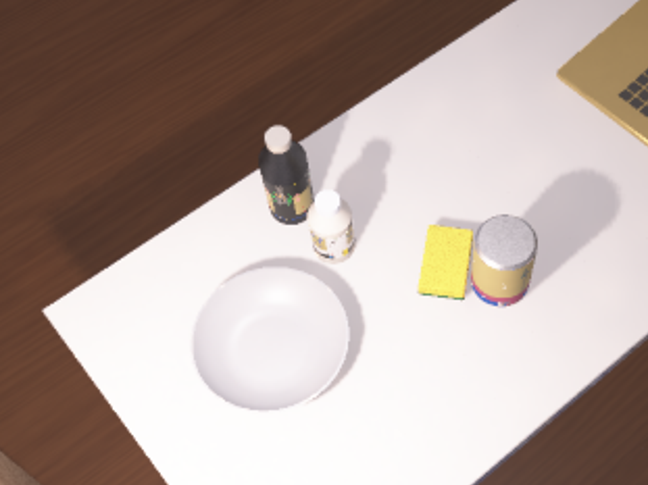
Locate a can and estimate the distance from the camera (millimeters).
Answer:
(503, 261), 1167 millimeters

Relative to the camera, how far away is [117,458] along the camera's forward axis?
192.9 centimetres

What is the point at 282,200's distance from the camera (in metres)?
1.284

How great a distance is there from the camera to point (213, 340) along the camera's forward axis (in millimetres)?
1255

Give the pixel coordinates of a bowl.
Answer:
[269,340]

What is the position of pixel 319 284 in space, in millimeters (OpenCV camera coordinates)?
(-5, 50, 1255)

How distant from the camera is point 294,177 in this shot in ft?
4.080

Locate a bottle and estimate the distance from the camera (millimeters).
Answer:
[286,177], 1239 millimeters

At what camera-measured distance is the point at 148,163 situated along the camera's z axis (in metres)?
2.228

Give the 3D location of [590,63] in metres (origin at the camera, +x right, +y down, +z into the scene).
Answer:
(0.375, -0.254, 1.410)

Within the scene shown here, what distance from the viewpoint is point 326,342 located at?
1.246 m

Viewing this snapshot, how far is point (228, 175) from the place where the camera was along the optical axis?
219.8 cm

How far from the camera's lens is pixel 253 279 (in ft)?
4.180
